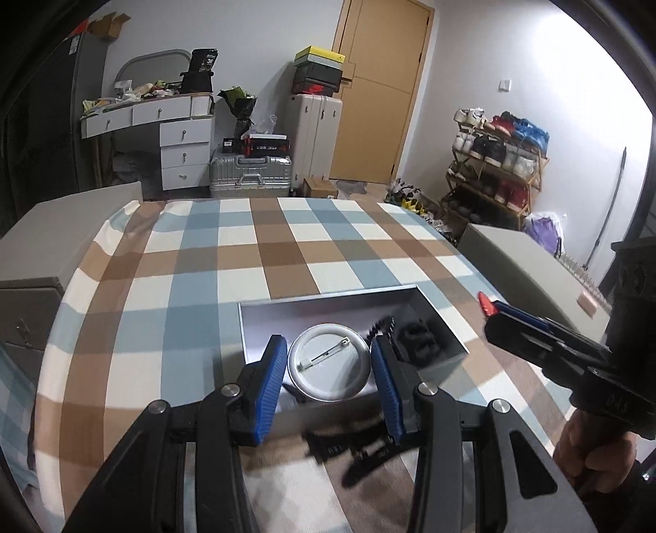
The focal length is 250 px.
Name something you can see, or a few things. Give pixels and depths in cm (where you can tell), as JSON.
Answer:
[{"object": "open grey rectangular cardboard box", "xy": [263, 323], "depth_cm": 21.7}, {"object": "round silver pin-back badge", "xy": [326, 367], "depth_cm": 11.7}, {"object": "black beaded bracelet", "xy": [380, 327]}]

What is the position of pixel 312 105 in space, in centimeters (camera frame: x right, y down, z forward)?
(-10.3, -109.7, 130.3)

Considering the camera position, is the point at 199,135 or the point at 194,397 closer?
the point at 194,397

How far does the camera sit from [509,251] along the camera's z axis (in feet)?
1.521

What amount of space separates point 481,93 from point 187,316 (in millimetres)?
2293

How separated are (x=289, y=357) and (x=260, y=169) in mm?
1394

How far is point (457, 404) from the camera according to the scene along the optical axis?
6.8 centimetres

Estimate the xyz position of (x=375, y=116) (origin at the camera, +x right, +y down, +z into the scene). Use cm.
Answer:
(42.9, -150.9, 194.0)

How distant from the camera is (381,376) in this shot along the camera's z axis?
0.310 ft

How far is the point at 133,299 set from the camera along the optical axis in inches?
9.71

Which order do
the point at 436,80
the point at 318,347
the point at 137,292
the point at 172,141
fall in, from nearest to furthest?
1. the point at 318,347
2. the point at 137,292
3. the point at 172,141
4. the point at 436,80

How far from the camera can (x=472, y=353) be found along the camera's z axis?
11.00 inches

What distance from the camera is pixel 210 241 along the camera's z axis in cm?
37.1

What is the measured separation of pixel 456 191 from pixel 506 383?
175.2 cm

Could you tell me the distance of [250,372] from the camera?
0.293 ft

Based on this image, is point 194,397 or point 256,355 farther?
point 256,355

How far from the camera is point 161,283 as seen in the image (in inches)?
10.97

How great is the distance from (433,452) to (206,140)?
170.9 cm
